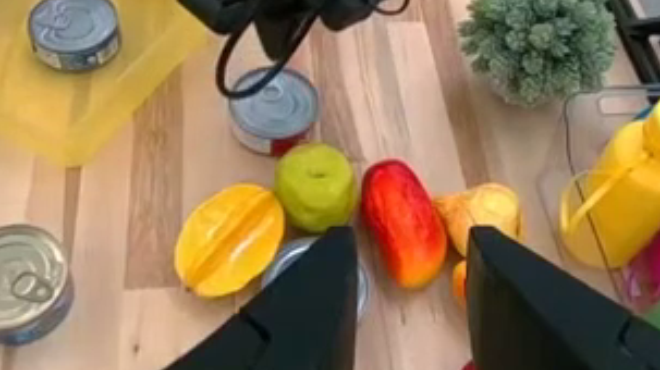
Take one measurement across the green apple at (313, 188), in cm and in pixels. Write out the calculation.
Physical size ~ 6.8 cm
Edges: (275, 188), (356, 188)
Size in the image = 356 - 275 = 81 px
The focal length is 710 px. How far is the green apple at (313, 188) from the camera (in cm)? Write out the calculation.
Distance = focal length * physical size / size in the image = 710 * 6.8 / 81 = 59.6 cm
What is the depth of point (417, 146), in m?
0.694
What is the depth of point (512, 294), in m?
0.082
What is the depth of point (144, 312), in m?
0.571
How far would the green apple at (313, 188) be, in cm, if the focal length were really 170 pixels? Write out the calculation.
Distance = focal length * physical size / size in the image = 170 * 6.8 / 81 = 14.3 cm
